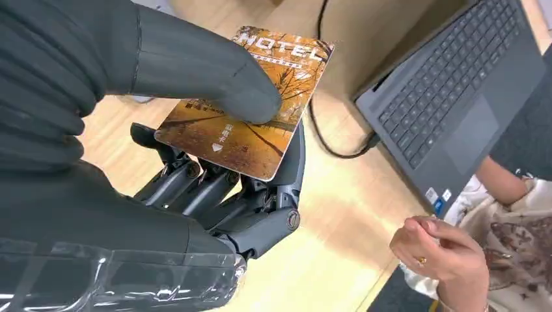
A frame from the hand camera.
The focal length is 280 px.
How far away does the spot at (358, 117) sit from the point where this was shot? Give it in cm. 38.3 centimetres, roughly.
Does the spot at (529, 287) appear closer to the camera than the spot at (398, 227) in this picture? no
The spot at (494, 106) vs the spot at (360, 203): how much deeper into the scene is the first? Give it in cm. 7.0 centimetres.
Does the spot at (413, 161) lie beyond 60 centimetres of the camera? no
